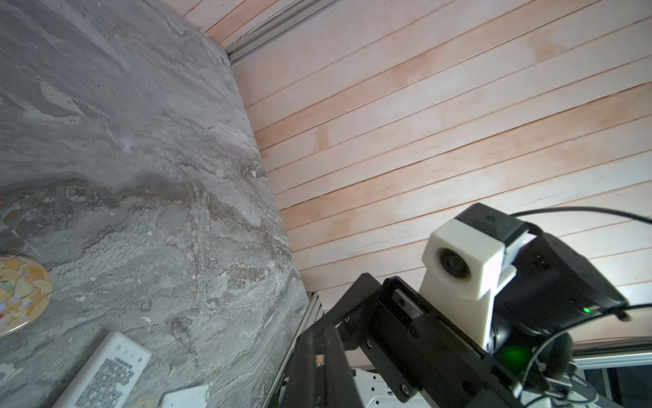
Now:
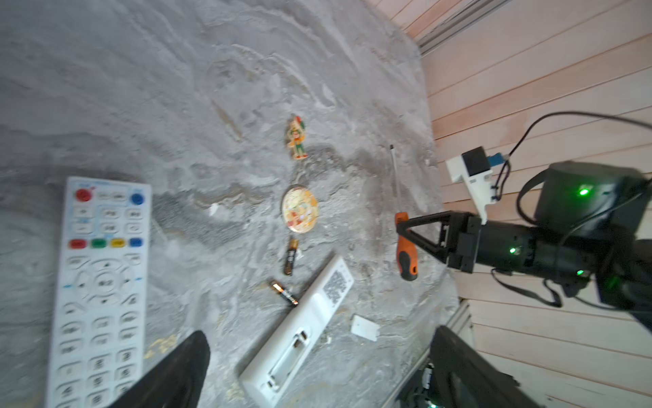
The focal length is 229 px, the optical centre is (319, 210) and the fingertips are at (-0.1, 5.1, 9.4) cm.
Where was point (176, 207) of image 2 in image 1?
out of view
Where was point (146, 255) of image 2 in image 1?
out of view
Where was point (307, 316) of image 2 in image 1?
out of view
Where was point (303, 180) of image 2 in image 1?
[6, 240]
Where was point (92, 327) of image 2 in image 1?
out of view
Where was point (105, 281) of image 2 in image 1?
out of view
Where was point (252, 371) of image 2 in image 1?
out of view
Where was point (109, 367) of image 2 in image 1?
out of view
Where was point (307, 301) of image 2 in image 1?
out of view
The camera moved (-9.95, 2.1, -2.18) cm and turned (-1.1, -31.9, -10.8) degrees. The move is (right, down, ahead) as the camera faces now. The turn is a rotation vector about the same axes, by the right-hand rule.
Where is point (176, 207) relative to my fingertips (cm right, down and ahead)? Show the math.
Same point in image 1: out of view, so can't triangulate
Estimated depth: about 21.5 cm
Right of the camera = (x - centre x) * depth / focal length = (176 - 319) * 21.5 / 229 = -13.4 cm
Down from the camera = (y - centre y) * depth / focal length = (207 - 210) * 21.5 / 229 = -0.3 cm
Offset = (right, down, depth) - fingertips = (-13.4, -0.3, 21.5) - (-0.1, 5.1, 9.4) = (-13.3, -5.4, 12.1) cm
Between the fingers? no
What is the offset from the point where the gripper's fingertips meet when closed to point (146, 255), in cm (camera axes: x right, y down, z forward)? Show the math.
Same point in image 1: out of view, so can't triangulate
Estimated depth: about 18.3 cm
Right of the camera: about -13.8 cm
Down from the camera: about 3.3 cm
Offset = (right, down, depth) - fingertips = (-13.8, 3.3, 18.3) - (-0.1, 5.1, 9.4) = (-13.7, -1.8, 8.9) cm
Between the fingers? no
